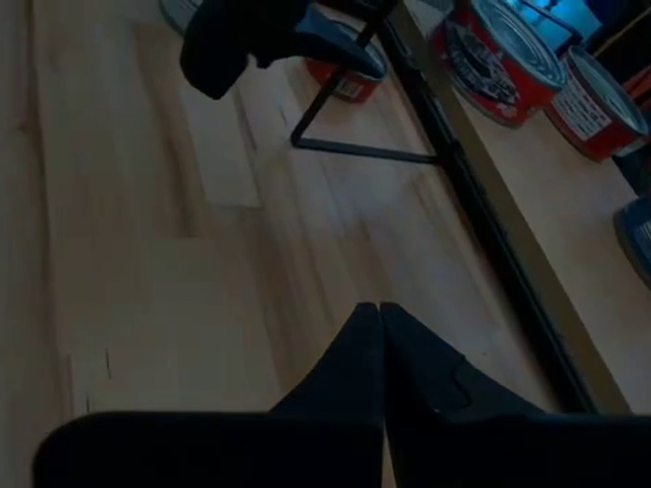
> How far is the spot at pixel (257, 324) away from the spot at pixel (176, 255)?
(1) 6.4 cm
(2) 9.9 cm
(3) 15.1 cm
(1)
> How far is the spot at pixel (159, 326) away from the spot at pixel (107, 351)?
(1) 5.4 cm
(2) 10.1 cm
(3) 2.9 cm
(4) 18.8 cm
(3)
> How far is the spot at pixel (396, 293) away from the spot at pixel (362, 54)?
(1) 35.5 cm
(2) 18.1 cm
(2)
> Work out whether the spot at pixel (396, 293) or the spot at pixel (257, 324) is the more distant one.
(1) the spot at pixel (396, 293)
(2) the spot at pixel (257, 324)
(1)
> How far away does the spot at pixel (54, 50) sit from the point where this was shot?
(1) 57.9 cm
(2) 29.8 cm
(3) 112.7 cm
(2)
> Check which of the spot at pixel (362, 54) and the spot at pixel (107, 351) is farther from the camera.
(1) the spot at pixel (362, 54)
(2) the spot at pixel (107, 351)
(1)
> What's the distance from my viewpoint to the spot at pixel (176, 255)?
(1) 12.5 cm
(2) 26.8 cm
(2)
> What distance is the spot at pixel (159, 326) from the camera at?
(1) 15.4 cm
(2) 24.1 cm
(2)
